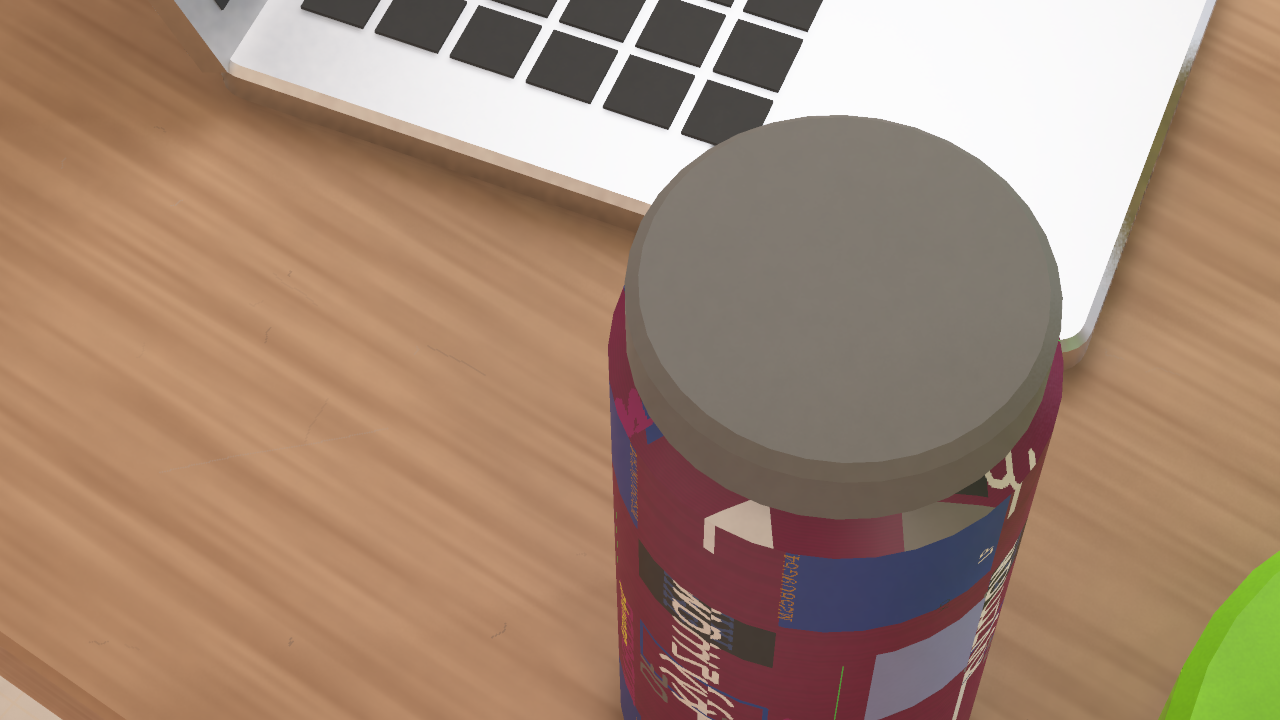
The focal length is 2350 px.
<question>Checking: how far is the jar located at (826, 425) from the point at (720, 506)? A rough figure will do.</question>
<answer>2 centimetres</answer>
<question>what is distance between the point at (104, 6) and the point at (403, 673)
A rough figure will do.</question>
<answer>19 centimetres</answer>
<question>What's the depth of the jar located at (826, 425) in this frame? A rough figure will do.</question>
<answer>33 centimetres</answer>
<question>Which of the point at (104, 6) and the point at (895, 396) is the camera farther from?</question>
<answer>the point at (104, 6)</answer>
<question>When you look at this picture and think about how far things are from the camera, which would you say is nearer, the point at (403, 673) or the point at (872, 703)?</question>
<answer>the point at (872, 703)</answer>
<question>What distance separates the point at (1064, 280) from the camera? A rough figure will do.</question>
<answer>50 centimetres</answer>
